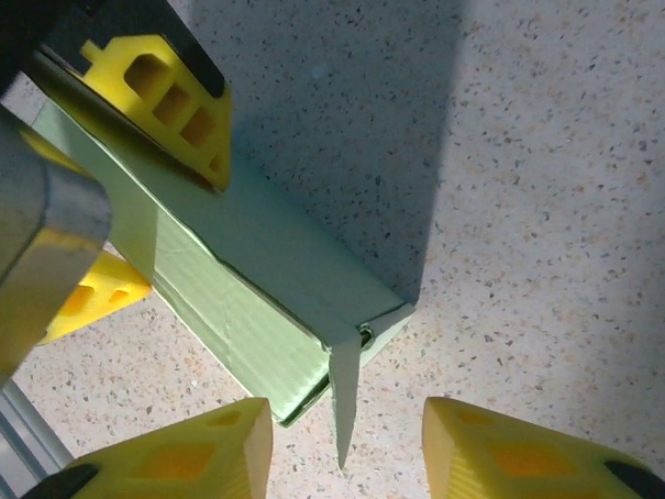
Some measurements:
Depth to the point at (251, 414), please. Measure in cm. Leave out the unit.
8
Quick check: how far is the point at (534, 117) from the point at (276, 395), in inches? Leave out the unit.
7
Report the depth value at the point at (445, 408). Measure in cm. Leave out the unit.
8
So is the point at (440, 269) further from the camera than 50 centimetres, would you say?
No
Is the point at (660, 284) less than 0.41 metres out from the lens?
Yes
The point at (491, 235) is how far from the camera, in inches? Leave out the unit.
8
